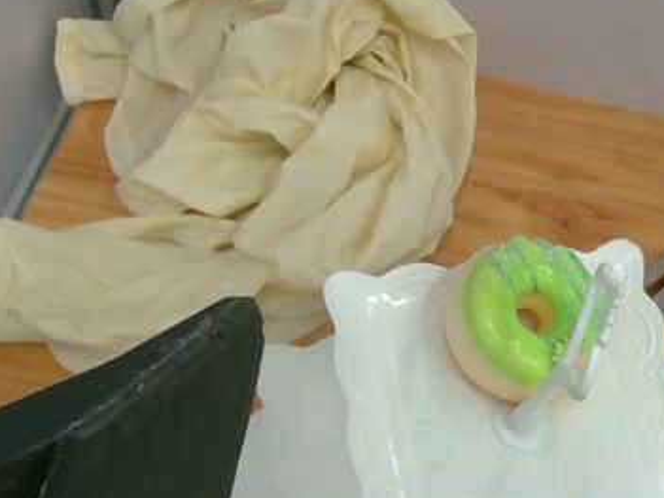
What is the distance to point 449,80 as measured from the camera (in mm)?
649

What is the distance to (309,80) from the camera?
2.065 feet

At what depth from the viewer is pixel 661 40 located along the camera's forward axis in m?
0.693

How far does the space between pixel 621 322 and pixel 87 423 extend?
29.4cm

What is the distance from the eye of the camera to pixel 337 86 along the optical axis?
646 mm

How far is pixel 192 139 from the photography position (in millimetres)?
617

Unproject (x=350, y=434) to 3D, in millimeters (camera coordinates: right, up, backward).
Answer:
(8, -70, -315)

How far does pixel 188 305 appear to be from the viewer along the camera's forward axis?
581 millimetres

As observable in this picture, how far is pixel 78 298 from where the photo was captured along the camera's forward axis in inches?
23.44

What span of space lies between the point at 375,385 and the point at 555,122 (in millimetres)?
500

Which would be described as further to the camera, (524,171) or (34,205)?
(524,171)

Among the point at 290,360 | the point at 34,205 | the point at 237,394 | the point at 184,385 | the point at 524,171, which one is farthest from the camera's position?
the point at 524,171

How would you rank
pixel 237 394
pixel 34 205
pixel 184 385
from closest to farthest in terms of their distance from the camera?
1. pixel 184 385
2. pixel 237 394
3. pixel 34 205

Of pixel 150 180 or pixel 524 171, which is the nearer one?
pixel 150 180

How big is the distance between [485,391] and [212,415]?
0.214 m

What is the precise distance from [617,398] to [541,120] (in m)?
0.467

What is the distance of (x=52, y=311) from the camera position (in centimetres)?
58.1

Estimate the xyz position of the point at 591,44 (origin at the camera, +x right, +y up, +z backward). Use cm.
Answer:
(23.6, 18.7, -71.5)

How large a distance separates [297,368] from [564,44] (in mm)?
440

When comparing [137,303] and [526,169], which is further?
[526,169]

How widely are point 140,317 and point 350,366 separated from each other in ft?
0.927

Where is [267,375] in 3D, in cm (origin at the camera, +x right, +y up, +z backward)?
(-3.2, -6.6, -44.5)

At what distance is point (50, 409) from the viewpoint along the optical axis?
100mm
